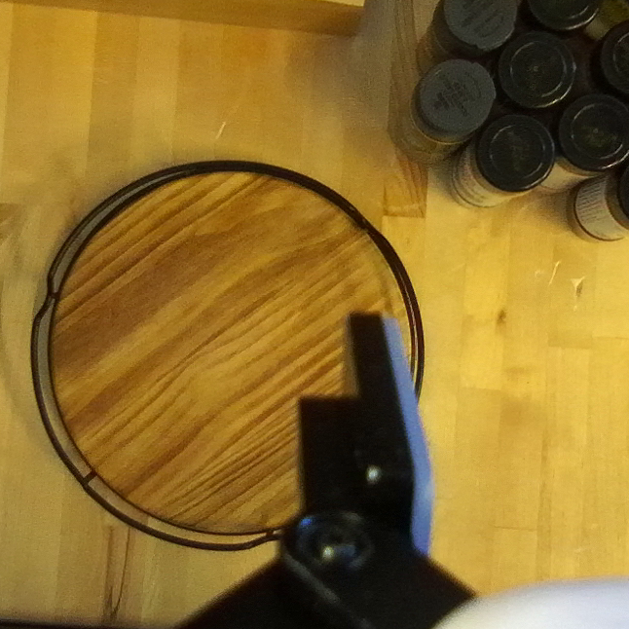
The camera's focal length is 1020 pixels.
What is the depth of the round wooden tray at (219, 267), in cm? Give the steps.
Physical size: about 24.4 cm
Edge pixels: (81, 481), (346, 202)
Size in the image = sqrt((346 - 81)^2 + (481 - 202)^2) = 385 px
Distance from the camera = focal length * physical size / size in the image = 1020 * 24.4 / 385 = 64.6 cm
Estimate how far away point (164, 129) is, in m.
0.68
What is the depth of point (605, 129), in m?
0.56
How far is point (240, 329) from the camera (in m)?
0.65
